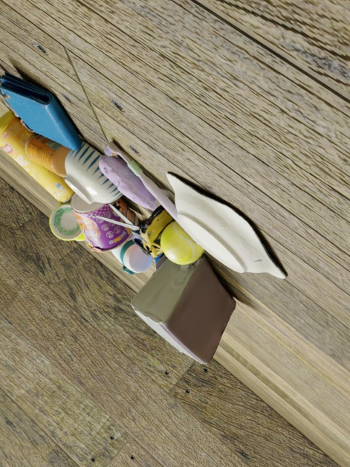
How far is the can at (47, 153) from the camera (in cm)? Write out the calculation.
Edges: (25, 142), (64, 163)
Physical size ≈ 8.1 cm
Size in pixels = √((64 − 25)² + (163 − 142)²) = 44 px
Focal length ≈ 680 px
Distance = focal length × physical size ÷ size in pixels = 680 × 8.1 ÷ 44 = 125.2 cm
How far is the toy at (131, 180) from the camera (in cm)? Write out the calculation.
Edges: (102, 154), (154, 210)
Physical size ≈ 11.0 cm
Size in pixels = √((154 − 102)² + (210 − 154)²) = 76 px
Distance = focal length × physical size ÷ size in pixels = 680 × 11.0 ÷ 76 = 98.4 cm
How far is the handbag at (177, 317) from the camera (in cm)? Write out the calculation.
Edges: (141, 288), (216, 349)
Physical size ≈ 17.3 cm
Size in pixels = √((216 − 141)² + (349 − 288)²) = 97 px
Distance = focal length × physical size ÷ size in pixels = 680 × 17.3 ÷ 97 = 121.3 cm
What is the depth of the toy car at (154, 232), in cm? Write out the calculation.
Edges: (161, 206), (146, 252)
Physical size ≈ 7.4 cm
Size in pixels = √((161 − 146)² + (252 − 206)²) = 48 px
Distance = focal length × physical size ÷ size in pixels = 680 × 7.4 ÷ 48 = 104.8 cm
